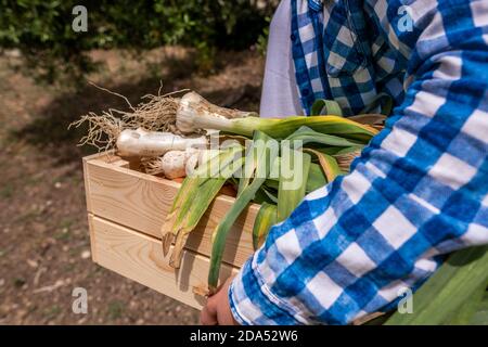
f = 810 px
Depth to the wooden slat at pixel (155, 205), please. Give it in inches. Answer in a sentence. Relative to the camera, the wooden slat at pixel (155, 205) sits at a depth of 49.5 inches.
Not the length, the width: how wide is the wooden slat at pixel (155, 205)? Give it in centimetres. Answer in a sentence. To fit around the wooden slat at pixel (155, 205), the fingers should spread 8.9 centimetres.
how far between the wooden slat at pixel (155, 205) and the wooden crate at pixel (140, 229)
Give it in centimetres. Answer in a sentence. A straight line from the wooden slat at pixel (155, 205) to the wooden crate at pixel (140, 229) would be 6.1 centimetres long.
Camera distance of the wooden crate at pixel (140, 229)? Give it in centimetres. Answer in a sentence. The wooden crate at pixel (140, 229) has a depth from the camera of 129.3 centimetres.
